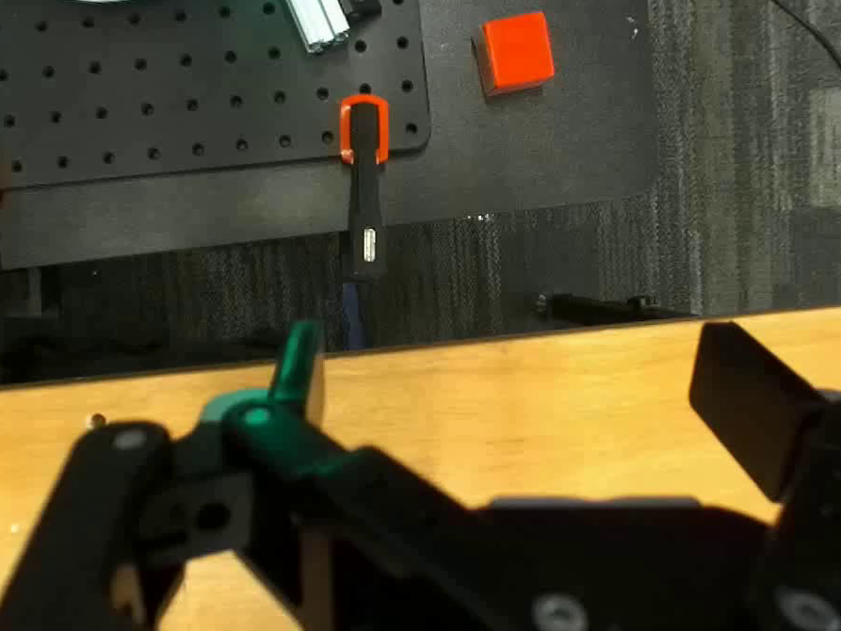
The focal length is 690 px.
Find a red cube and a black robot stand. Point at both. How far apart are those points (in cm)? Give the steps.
Red cube: pixel (519, 52), depth ≈ 41.3 cm
Black robot stand: pixel (181, 217), depth ≈ 41.8 cm
Offset in the image plane ≈ 22.6 cm
Depth offset = 41.8 - 41.3 = 0.5 cm
Total distance = √(offset in the image plane² + depth offset²) = √(22.6² + 0.5²) = 22.6 cm
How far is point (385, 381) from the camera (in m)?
0.435
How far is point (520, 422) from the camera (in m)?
0.442
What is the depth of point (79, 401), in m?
0.431
